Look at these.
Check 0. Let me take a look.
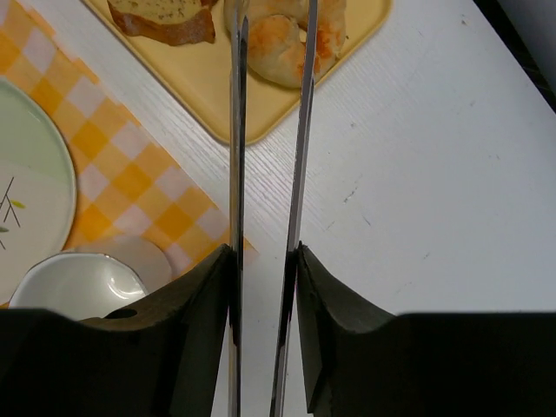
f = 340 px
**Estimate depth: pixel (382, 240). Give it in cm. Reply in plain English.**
About 34.8 centimetres.

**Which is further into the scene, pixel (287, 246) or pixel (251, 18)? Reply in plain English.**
I'd go with pixel (287, 246).

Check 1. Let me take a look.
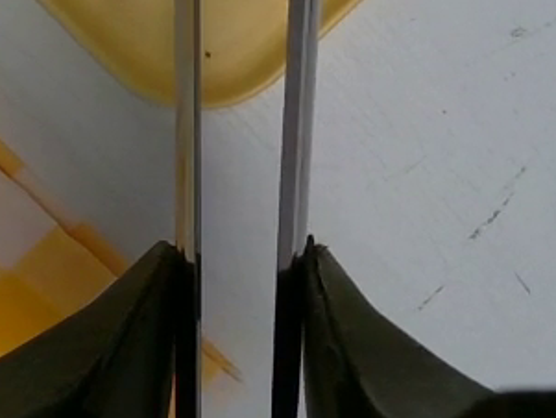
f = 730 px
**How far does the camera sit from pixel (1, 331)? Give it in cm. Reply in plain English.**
I'd estimate 23.5 centimetres.

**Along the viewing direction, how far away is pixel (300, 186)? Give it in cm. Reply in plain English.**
Looks like 24.7 centimetres.

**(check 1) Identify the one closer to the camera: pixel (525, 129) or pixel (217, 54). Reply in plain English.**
Pretty sure it's pixel (217, 54).

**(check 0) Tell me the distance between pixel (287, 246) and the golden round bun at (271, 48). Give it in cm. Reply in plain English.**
Somewhere around 16.9 centimetres.

